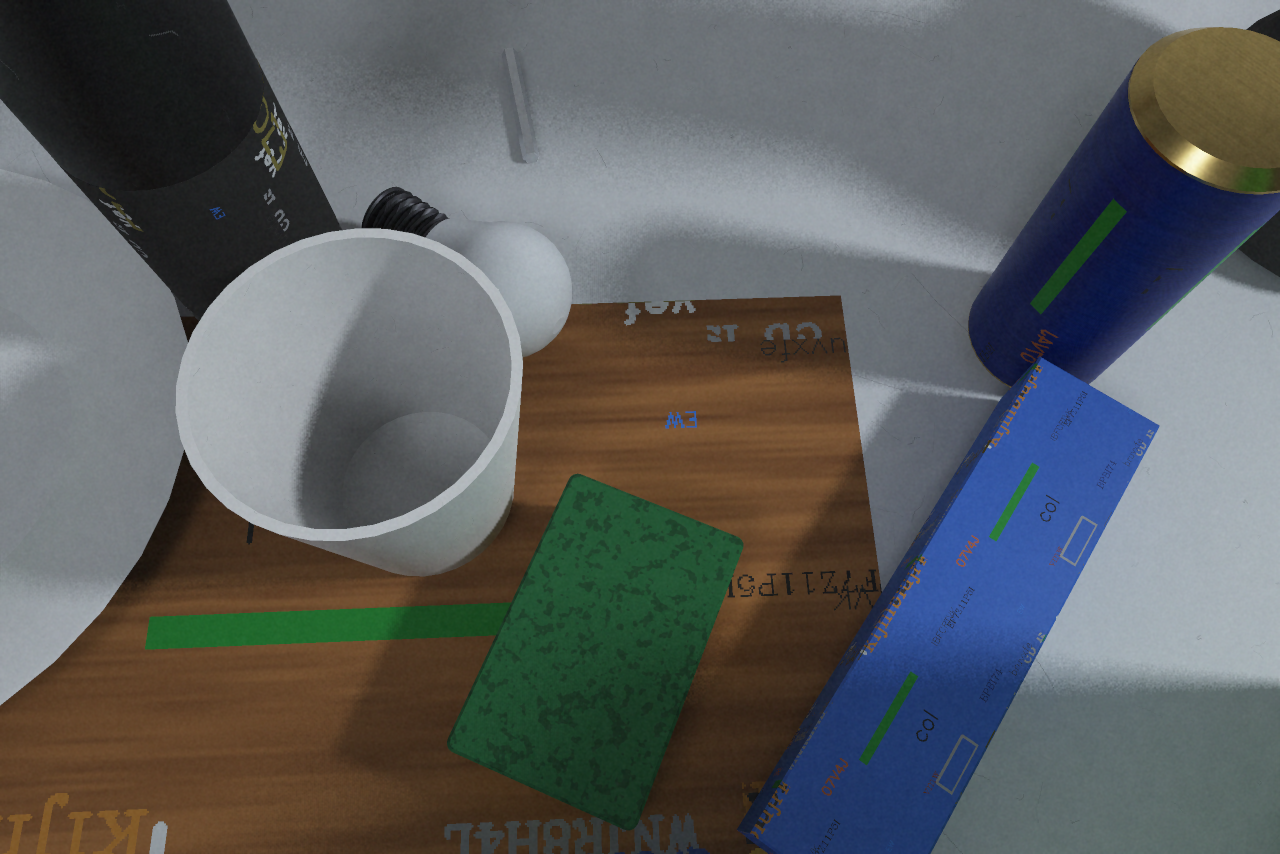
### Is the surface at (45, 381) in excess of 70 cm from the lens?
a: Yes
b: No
b

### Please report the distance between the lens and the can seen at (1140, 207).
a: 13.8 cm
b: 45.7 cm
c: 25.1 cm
c

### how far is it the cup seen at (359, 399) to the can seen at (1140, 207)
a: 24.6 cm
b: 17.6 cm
a

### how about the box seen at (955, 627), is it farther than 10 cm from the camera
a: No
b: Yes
b

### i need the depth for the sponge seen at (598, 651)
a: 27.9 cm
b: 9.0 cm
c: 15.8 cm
a

